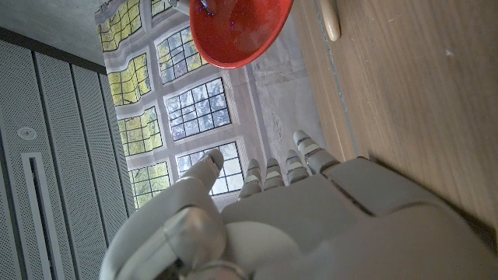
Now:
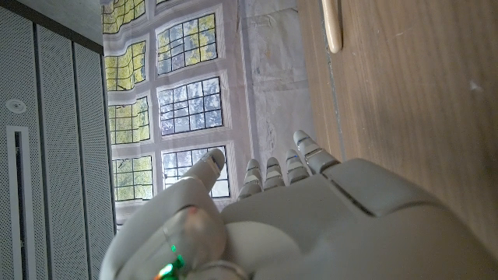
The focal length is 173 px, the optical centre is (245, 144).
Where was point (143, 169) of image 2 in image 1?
[159, 176]
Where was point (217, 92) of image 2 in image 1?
[221, 92]
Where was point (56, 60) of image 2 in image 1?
[57, 84]
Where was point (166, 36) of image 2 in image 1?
[166, 45]
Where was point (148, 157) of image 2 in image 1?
[162, 163]
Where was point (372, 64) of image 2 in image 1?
[370, 46]
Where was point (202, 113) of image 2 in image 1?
[210, 114]
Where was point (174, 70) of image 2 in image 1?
[178, 77]
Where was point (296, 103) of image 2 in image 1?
[298, 92]
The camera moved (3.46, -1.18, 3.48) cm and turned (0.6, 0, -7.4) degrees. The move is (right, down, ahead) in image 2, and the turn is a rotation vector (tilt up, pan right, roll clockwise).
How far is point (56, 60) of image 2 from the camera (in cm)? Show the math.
Same point in image 1: (57, 84)
Lens distortion: small, but non-square pixels can throw off triangulation
Estimated depth ≈ 113.7 cm
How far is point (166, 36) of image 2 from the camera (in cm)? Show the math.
Same point in image 1: (166, 45)
Lens distortion: small, but non-square pixels can throw off triangulation
Estimated depth ≈ 69.0 cm
